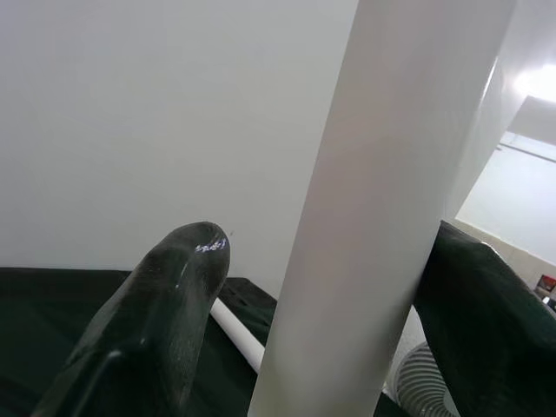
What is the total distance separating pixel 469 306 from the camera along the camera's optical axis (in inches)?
2.68

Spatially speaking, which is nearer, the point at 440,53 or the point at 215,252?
the point at 440,53

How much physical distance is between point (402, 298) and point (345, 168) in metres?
0.03

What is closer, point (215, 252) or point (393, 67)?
point (393, 67)

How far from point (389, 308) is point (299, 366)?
0.03 meters

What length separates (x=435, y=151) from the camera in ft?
0.23

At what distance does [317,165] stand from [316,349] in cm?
4.1

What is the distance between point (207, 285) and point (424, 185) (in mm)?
54

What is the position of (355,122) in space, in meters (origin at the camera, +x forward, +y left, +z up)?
(0.072, -0.015, 0.018)

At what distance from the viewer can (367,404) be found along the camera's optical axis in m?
0.09

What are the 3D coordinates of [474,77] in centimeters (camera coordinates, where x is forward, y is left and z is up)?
(6.9, -3.8, 2.6)

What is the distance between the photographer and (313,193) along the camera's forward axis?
80 mm

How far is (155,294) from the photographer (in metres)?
0.06

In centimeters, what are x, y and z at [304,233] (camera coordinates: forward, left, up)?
(8.0, -0.5, -0.6)

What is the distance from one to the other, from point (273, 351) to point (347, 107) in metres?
0.06

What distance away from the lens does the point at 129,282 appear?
0.07m

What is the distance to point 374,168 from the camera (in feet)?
0.23

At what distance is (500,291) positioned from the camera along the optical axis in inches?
2.50

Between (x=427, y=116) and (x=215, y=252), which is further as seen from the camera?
(x=215, y=252)

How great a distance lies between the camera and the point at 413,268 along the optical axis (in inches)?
3.05
